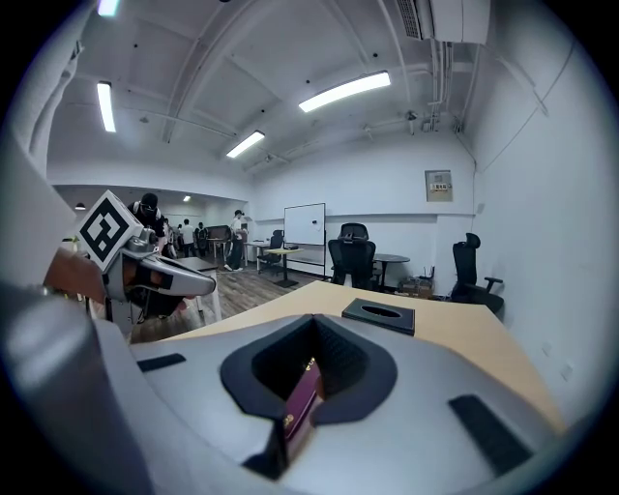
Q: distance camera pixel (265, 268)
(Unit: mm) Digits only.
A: 4043
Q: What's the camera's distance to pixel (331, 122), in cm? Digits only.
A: 230.4
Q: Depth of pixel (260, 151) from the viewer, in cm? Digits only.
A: 330.6
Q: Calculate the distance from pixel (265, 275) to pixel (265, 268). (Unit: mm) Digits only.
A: 598
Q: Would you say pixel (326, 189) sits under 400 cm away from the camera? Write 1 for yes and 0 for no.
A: 1
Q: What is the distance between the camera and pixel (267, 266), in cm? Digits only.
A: 410.0
